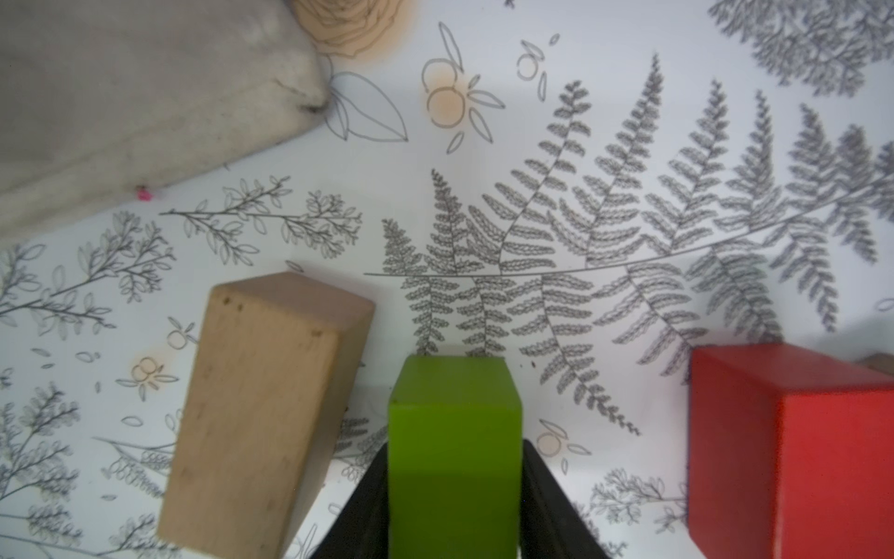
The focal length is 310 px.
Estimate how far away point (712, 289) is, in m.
0.093
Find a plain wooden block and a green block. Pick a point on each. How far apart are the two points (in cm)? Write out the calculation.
Plain wooden block: pixel (287, 327), depth ≈ 6.7 cm
Green block: pixel (454, 406), depth ≈ 6.9 cm
Gap in the image plane ≈ 3.9 cm
Depth gap = 6.9 - 6.7 = 0.2 cm
Distance = √(gap in the image plane² + depth gap²) = √(3.9² + 0.2²) = 3.9 cm
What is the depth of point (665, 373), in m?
0.096
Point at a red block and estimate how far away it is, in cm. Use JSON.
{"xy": [793, 412], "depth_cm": 6.9}
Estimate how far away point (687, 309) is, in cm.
9.4
